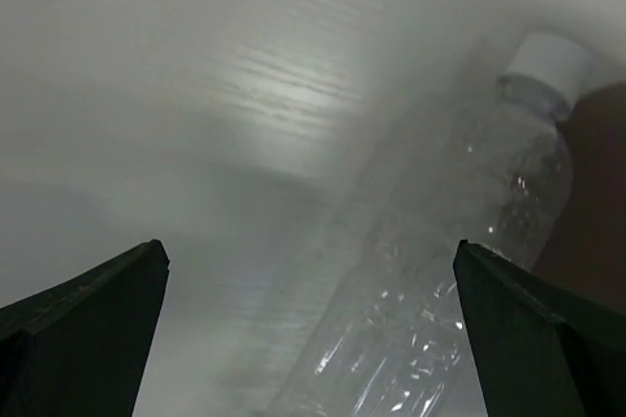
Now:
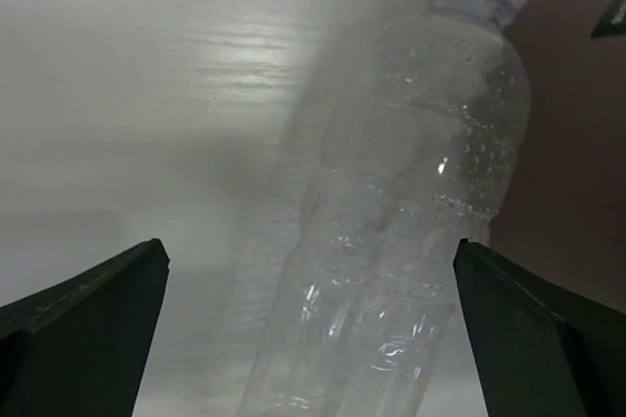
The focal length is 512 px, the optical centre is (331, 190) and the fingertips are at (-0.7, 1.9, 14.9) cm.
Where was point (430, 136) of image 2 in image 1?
[486, 198]
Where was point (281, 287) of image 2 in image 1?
[328, 304]
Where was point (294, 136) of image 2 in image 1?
[364, 177]
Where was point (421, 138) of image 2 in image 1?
[477, 198]
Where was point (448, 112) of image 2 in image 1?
[504, 182]
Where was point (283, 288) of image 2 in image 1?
[330, 305]
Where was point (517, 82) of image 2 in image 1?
[562, 169]
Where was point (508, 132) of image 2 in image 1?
[549, 207]
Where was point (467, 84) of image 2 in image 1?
[523, 162]
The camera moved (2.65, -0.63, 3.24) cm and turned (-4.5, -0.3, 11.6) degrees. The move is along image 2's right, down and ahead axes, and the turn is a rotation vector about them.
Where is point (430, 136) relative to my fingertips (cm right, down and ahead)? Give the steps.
Match in image 1: (486, 198)
Lens distortion: small
With the camera's turn undone = (486, 198) rotated by (4.5, 0.3, -11.6) degrees = (484, 126)
Disparity in x = 484 − 430 = 54 px
Pixels from centre = 484 − 331 = 153 px
Depth = (focal length × move right − pixels from centre × move ahead) ÷ disparity = (512 × 2.65 − 153 × 3.24) ÷ 54 = (1356.8 − 495.72) ÷ 54 = 861.08 ÷ 54 = 15.9 cm
Right of the camera = (x − centre x) × depth ÷ focal length = (430 − 331) × 15.9 ÷ 512 = 3.1 cm
Down from the camera = (y − centre y) × depth ÷ focal length = (136 − 190) × 15.9 ÷ 512 = -1.7 cm
From the fingertips = (right, down, depth) − fingertips = (3.1, -1.7, 15.9) − (-0.7, 1.9, 14.9) = (3.8, -3.6, 1.0) cm
If I closed now, would that point be between the fingertips? no
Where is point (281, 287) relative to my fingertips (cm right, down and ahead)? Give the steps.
Match in image 1: (328, 304)
Lens distortion: small
With the camera's turn undone = (328, 304) rotated by (4.5, 0.3, -11.6) degrees = (349, 261)
Disparity in x = 349 − 281 = 68 px
Pixels from centre = 349 − 331 = 18 px
Depth = (focal length × move right − pixels from centre × move ahead) ÷ disparity = (512 × 2.65 − 18 × 3.24) ÷ 68 = (1356.8 − 58.32) ÷ 68 = 1298.48 ÷ 68 = 19.1 cm
Right of the camera = (x − centre x) × depth ÷ focal length = (281 − 331) × 19.1 ÷ 512 = -1.9 cm
Down from the camera = (y − centre y) × depth ÷ focal length = (287 − 190) × 19.1 ÷ 512 = 3.6 cm
From the fingertips = (right, down, depth) − fingertips = (-1.9, 3.6, 19.1) − (-0.7, 1.9, 14.9) = (-1.2, 1.7, 4.2) cm
If I closed now, would that point be between the fingertips? no
